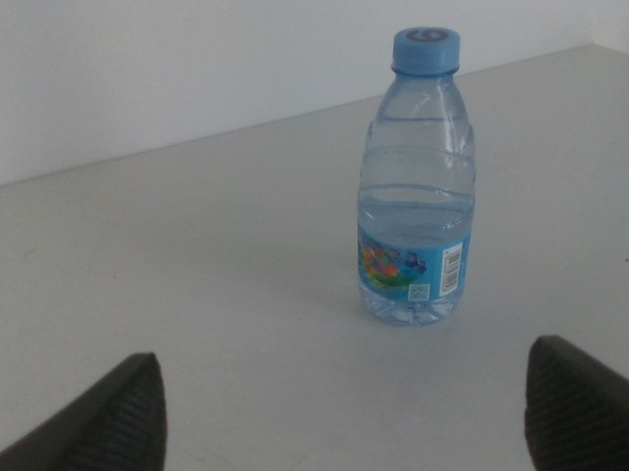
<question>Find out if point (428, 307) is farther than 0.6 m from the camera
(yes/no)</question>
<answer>No</answer>
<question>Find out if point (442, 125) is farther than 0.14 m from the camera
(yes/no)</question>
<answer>Yes</answer>
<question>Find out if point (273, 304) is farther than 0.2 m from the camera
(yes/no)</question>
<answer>Yes</answer>
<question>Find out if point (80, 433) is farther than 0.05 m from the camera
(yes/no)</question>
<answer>Yes</answer>
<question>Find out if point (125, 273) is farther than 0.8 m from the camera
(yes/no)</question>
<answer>No</answer>
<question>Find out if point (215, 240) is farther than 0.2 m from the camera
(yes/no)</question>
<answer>Yes</answer>
